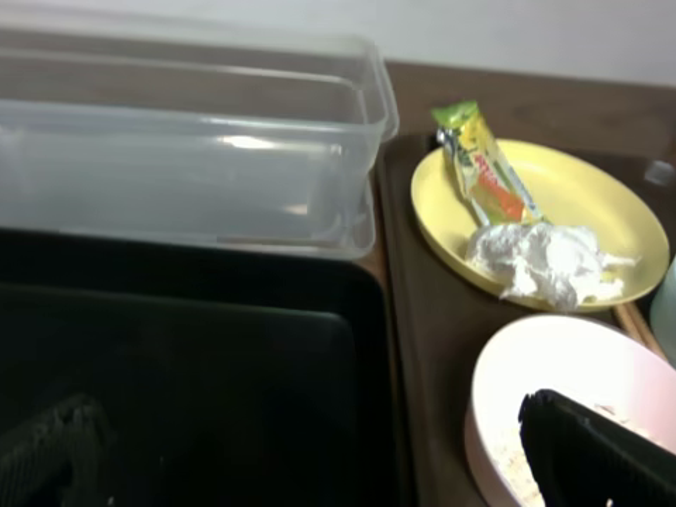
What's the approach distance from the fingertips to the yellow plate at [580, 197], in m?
The yellow plate at [580, 197]: 0.289 metres.
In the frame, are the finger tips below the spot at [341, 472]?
No.
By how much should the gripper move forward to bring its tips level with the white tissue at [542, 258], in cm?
17.7 centimetres in the pointing direction.
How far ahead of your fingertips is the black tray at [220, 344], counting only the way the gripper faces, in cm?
14.6 centimetres along the approach axis.
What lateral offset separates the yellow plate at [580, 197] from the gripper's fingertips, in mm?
224 millimetres to the right, approximately.
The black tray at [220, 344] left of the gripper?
yes
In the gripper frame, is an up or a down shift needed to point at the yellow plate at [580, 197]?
Shift down.
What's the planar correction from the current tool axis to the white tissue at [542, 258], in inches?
It's 5.6 inches to the right and 2.0 inches down in the gripper's frame.
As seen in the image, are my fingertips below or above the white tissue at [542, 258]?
The fingertips appear below the white tissue at [542, 258] in the image.
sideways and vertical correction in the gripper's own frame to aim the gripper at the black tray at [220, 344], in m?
In the end effector's frame, pointing the fingers straight at the black tray at [220, 344] calls for a shift of 0.052 metres to the left and 0.092 metres down.
